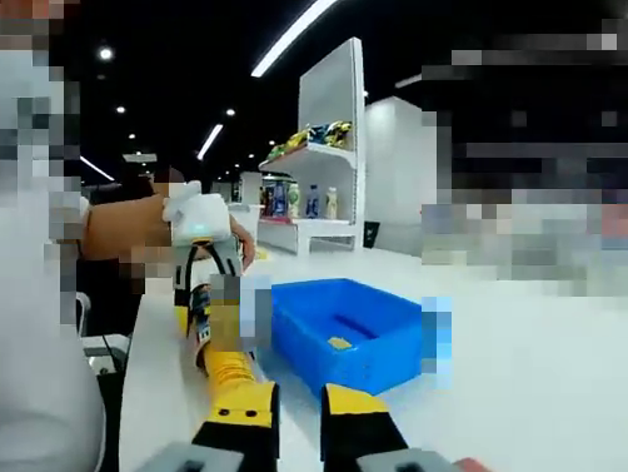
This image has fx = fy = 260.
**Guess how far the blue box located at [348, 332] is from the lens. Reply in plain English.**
About 39.6 cm from the camera.

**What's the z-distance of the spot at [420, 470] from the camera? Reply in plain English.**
4.1 cm or so.

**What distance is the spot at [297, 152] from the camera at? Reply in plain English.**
130.5 cm, roughly.

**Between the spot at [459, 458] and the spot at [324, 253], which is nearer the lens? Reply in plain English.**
I'd say the spot at [459, 458].

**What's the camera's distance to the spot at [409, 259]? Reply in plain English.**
Maybe 120.8 cm.

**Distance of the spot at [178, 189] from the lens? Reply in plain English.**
It's roughly 28.3 cm from the lens.

